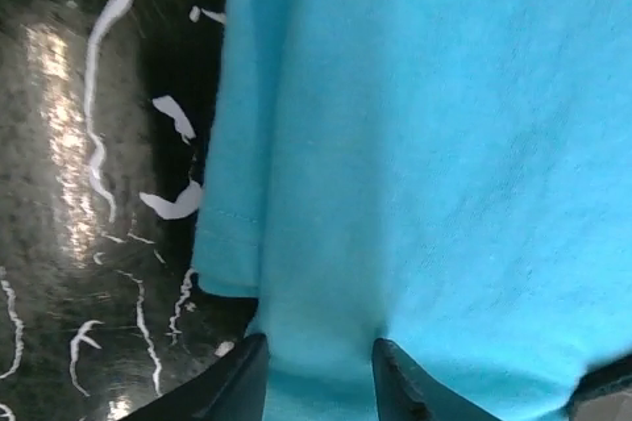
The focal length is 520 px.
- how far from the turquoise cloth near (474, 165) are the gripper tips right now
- Distance is 6.7 centimeters.
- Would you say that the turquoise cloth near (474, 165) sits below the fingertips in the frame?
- No.
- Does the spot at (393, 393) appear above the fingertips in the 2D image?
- No.
